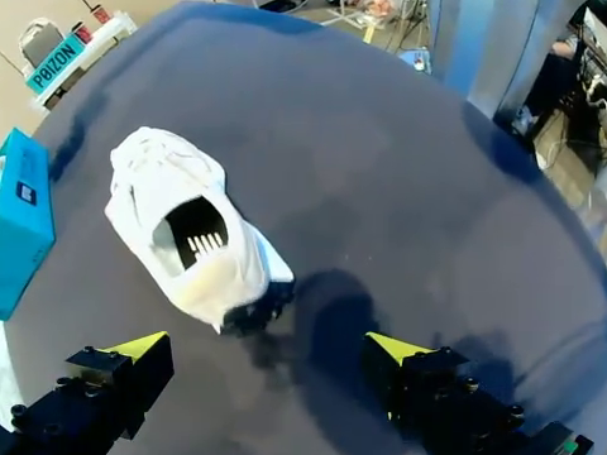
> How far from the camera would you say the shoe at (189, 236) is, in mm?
Roughly 239mm
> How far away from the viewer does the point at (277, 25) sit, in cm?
Roughly 42.3cm
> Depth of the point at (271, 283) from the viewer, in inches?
Roughly 8.9in
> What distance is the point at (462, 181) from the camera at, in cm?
Roughly 26.5cm
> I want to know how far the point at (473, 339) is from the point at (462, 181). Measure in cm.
Roughly 17.0cm
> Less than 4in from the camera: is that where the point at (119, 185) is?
No
